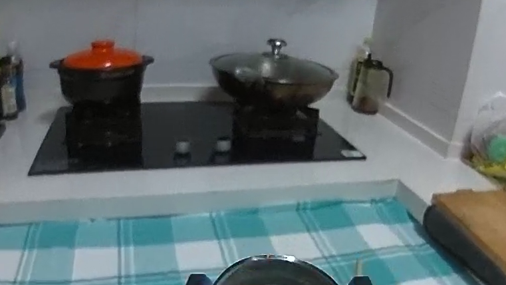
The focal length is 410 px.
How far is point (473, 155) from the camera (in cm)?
100.8
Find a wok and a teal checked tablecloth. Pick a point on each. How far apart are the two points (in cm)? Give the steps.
Wok: at (273, 78), depth ≈ 89.0 cm
Teal checked tablecloth: at (68, 274), depth ≈ 56.9 cm
Offset across the image ≈ 49.0 cm
Depth offset = 89.0 − 56.9 = 32.1 cm
Total distance = √(offset across the image² + depth offset²) = √(49.0² + 32.1²) = 58.6 cm
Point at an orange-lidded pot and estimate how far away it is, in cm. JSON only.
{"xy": [100, 74], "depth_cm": 79.8}
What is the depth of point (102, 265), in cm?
60.2
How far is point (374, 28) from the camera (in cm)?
130.8
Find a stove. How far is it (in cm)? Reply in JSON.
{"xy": [187, 140], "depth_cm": 85.1}
